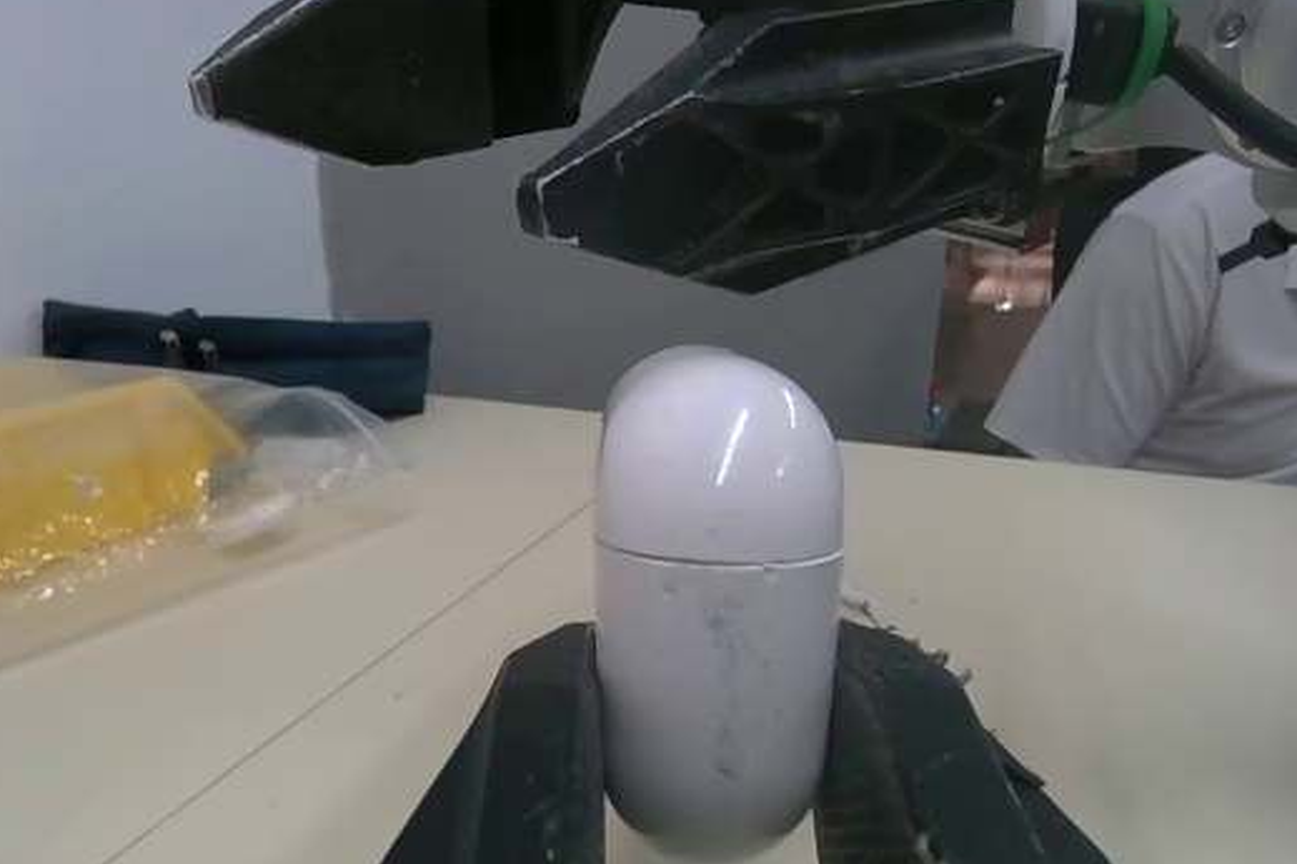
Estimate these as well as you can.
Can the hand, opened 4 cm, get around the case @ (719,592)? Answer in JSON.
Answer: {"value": true}
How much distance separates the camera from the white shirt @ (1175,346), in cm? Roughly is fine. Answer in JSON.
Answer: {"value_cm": 86}
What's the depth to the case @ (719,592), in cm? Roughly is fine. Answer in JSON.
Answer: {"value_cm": 8}
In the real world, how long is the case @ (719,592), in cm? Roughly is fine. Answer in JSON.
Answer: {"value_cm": 4}
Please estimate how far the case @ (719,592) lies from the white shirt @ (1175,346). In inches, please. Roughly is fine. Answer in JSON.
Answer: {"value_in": 37}
